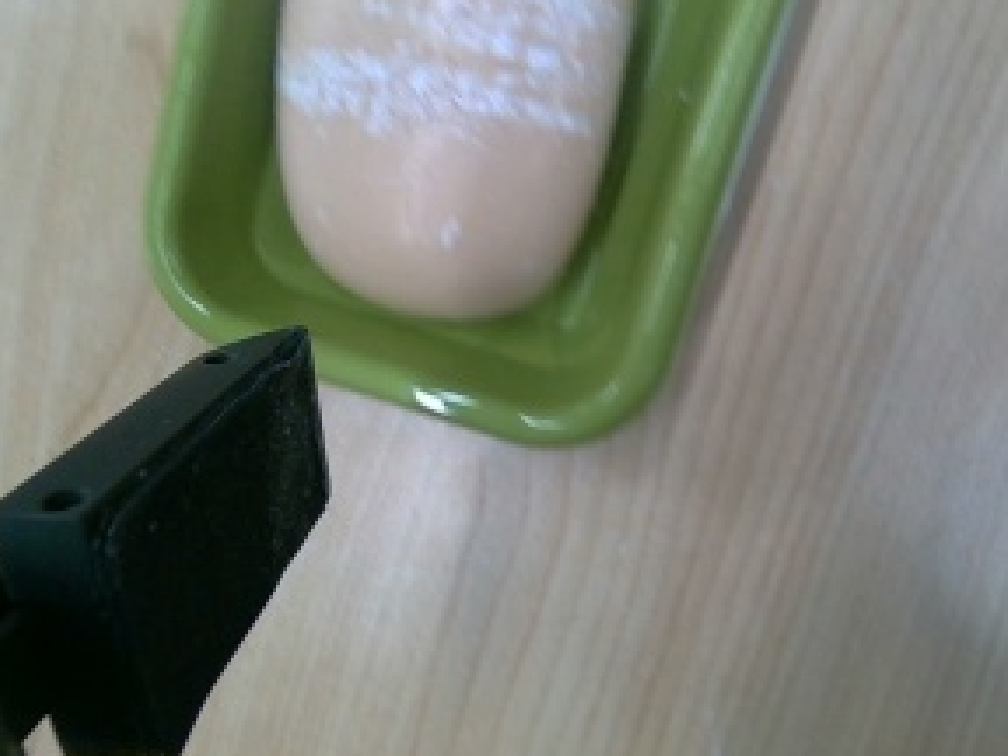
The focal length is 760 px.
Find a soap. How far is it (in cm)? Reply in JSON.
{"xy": [446, 117], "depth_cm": 12.6}
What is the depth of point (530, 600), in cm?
17.0
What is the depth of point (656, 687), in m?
0.171
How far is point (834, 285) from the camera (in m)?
0.155
